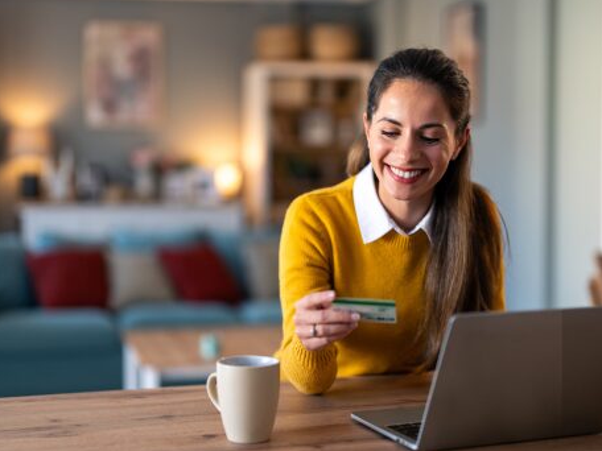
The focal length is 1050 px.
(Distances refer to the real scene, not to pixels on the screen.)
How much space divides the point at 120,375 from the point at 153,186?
289cm

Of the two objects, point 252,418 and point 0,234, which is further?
point 0,234

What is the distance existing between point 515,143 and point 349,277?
175 inches

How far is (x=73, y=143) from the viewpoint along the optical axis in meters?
8.37

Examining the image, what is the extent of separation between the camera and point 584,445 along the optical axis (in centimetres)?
141

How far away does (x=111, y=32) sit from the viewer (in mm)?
8391

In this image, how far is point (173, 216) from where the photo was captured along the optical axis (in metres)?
7.81

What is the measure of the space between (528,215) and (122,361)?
2.49 m

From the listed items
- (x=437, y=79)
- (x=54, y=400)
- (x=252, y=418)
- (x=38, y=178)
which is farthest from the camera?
(x=38, y=178)

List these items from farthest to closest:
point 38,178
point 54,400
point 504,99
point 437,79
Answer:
point 38,178 > point 504,99 > point 437,79 > point 54,400

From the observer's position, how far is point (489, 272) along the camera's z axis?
79.9 inches

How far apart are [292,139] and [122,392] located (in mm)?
6794

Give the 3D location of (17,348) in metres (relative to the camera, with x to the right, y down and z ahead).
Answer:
(-1.48, 0.64, 5.50)

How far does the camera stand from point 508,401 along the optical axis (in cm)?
139

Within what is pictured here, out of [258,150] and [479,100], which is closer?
[479,100]

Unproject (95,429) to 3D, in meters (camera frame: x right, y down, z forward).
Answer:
(-0.29, 0.28, 1.46)

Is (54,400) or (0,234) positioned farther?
(0,234)

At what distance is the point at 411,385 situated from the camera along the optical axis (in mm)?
1790

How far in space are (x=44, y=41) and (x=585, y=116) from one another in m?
4.51

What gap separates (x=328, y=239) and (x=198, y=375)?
249 cm

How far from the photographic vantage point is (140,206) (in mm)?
7764

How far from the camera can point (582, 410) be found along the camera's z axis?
1444mm

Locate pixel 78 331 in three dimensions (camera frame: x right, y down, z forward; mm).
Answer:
(-1187, 568, 5625)
